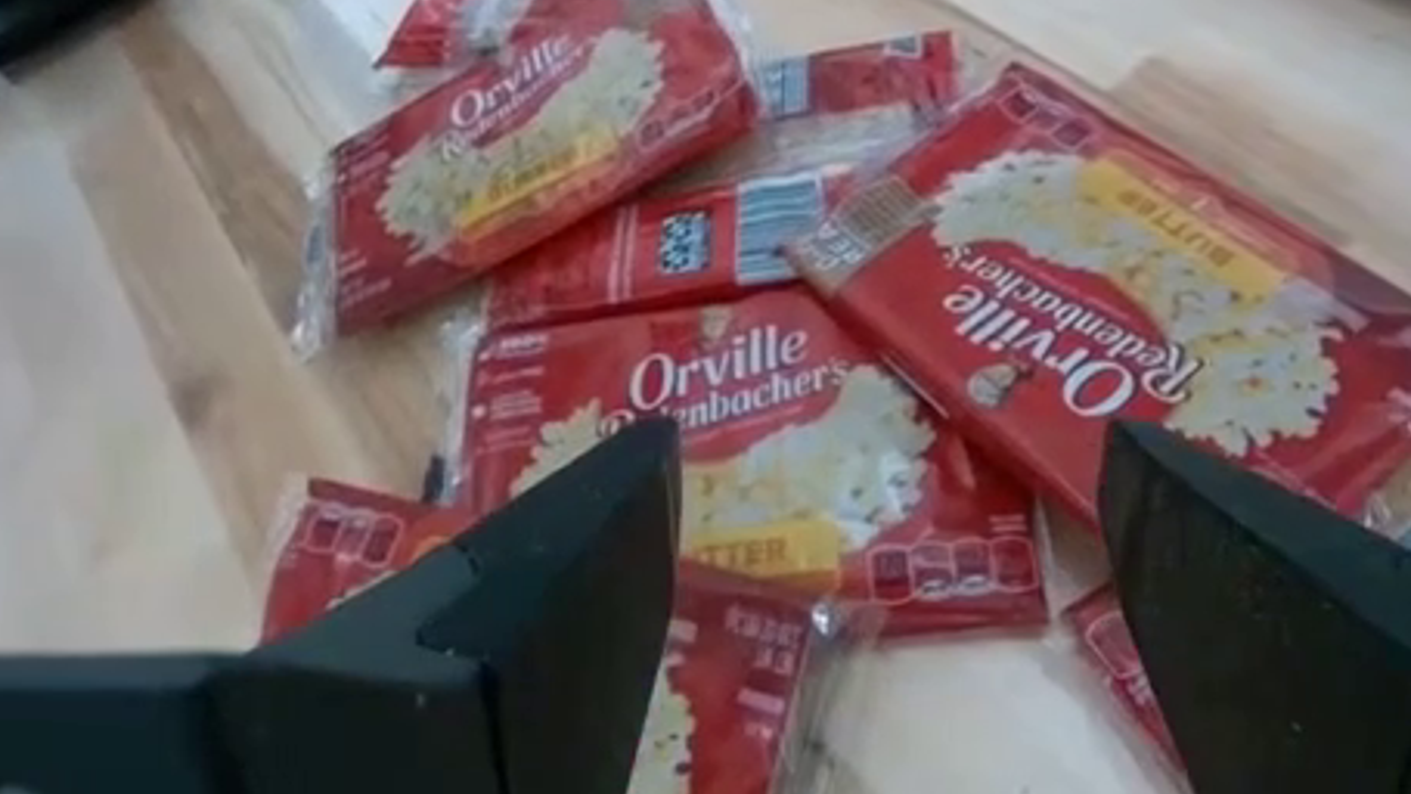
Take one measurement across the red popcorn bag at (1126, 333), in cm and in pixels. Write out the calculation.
Actual size ≈ 16.4 cm
Opposite edges: (873, 178), (1372, 485)
Size in pixels = √((1372 - 873)² + (485 - 178)²) = 586 px
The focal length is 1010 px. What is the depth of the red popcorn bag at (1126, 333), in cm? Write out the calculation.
Depth = focal length · actual size / size in pixels = 1010 · 16.4 / 586 = 28.3 cm
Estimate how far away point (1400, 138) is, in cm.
30.7
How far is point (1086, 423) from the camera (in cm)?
25.6
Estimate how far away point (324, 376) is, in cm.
33.9
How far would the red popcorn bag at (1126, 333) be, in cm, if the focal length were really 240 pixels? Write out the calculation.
Depth = focal length · actual size / size in pixels = 240 · 16.4 / 586 = 6.7 cm
